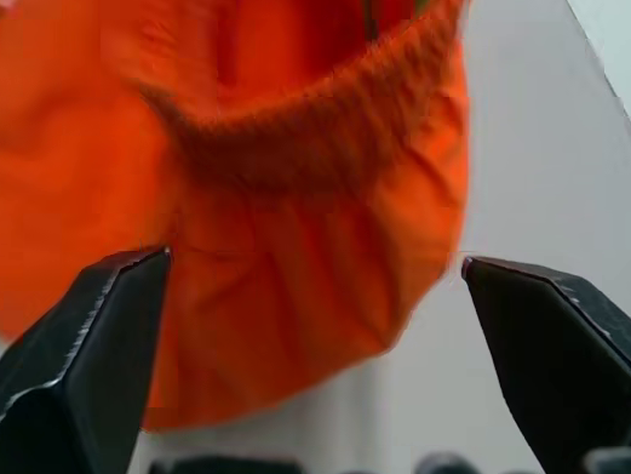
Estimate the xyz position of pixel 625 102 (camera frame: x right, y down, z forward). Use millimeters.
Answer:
(201, -87, 320)

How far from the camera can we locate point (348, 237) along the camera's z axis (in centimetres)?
12.0

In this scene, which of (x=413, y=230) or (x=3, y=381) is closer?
(x=3, y=381)

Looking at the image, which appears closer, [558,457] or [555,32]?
[558,457]

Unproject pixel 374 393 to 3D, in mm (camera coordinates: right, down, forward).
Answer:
(27, 71, 220)

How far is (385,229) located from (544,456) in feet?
0.186

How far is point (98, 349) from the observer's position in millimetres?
64

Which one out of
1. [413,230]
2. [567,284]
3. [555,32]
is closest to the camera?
[567,284]

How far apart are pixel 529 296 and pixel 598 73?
29.8 centimetres

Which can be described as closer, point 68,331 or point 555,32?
point 68,331

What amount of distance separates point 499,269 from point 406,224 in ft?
0.097

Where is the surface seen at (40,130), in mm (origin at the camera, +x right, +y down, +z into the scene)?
(-108, -42, 182)

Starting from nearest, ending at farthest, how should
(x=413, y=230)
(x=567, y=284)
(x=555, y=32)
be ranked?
(x=567, y=284), (x=413, y=230), (x=555, y=32)

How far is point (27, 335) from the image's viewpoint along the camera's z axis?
0.063 m

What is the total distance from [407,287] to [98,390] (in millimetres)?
83

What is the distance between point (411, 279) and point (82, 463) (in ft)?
0.280

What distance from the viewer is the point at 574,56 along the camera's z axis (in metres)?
0.310

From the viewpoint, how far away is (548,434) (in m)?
0.078

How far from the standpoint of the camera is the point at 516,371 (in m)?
0.087

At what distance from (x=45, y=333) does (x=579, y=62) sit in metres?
0.344

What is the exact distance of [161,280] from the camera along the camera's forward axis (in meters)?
0.095

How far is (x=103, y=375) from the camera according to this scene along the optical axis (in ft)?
0.215

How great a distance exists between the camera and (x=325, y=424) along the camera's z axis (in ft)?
0.706
